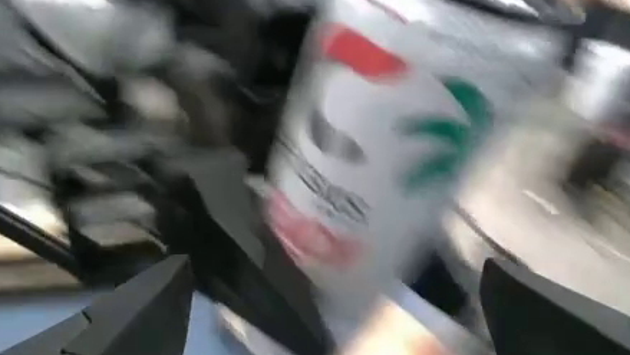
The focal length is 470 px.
1. Quick one: depth of the surface at (609, 262) in cm? Number only.
242.5
2. How much distance lies between the surface at (609, 262) and the surface at (125, 177), point to point in cm? Number only.
279.3
3. which is nearer, the surface at (593, 199) or the surface at (145, 196)
surface at (145, 196)
4. The surface at (39, 6) and the surface at (125, 177): which is further from the camera?
surface at (39, 6)
5. Camera-to-surface at (287, 342) range in cm? Number only.
14.1
6. Compute the depth of the surface at (435, 224) in camera coordinates. I need it in cm. Number only.
13.2
